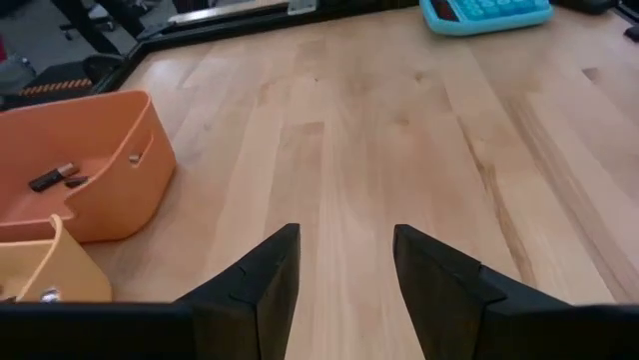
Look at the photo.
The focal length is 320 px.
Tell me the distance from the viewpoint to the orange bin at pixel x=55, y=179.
~0.370 m
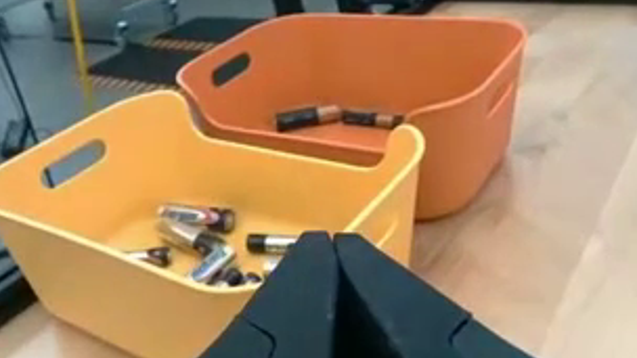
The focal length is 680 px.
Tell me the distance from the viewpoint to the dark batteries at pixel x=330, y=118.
~0.520 m
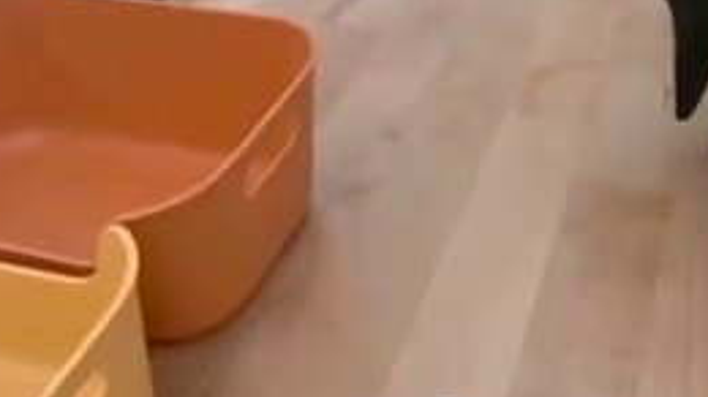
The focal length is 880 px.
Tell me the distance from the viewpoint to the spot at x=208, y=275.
~0.348 m
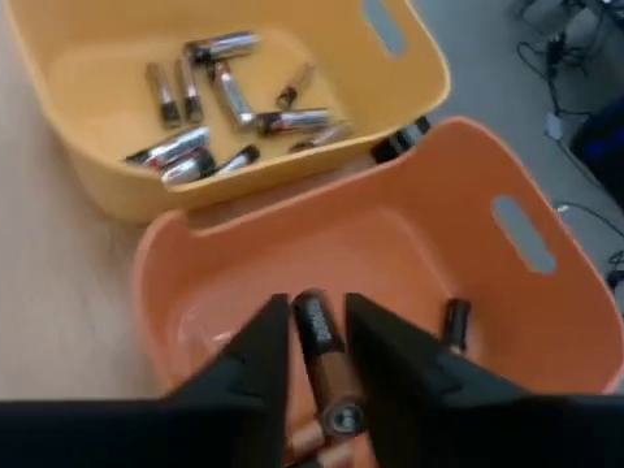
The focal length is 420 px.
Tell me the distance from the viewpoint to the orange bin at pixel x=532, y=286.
~0.228 m
